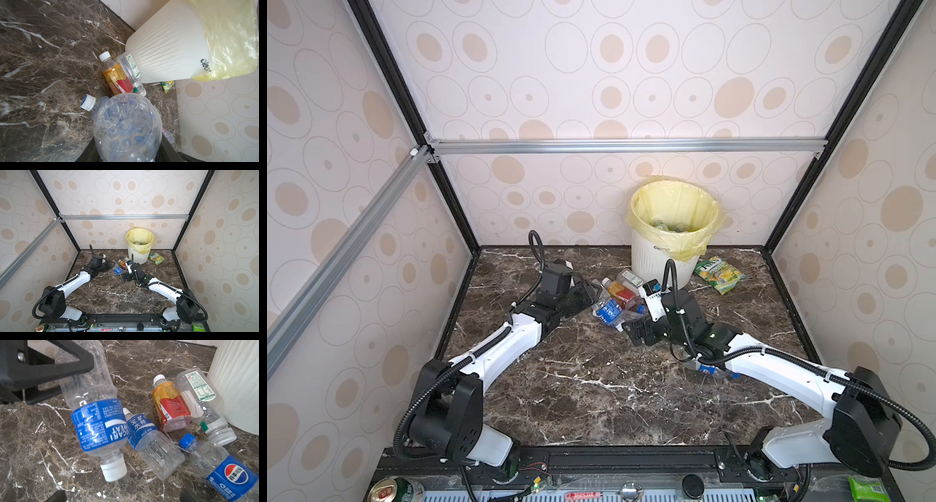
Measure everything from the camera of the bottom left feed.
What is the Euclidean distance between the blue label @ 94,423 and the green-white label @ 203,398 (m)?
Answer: About 0.221 metres.
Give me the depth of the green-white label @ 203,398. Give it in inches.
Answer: About 9.8 inches.
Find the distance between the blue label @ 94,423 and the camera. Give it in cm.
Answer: About 12.7 centimetres.
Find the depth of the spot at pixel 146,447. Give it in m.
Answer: About 0.228 metres.
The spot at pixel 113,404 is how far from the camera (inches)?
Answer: About 5.4 inches.
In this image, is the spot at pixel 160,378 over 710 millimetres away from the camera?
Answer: No.
